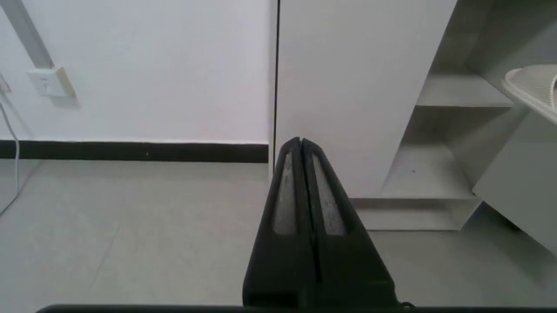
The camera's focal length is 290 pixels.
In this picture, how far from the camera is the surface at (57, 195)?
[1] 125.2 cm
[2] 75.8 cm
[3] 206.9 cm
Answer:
2
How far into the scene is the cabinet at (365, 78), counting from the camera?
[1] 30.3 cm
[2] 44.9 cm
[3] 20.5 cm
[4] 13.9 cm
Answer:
2
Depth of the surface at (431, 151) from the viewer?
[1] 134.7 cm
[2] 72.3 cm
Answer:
2
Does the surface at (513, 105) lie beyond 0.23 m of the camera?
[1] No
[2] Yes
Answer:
2
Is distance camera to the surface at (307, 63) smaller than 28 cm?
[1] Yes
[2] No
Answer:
2
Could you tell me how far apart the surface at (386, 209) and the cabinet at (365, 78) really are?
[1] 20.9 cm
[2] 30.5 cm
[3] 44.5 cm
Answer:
3
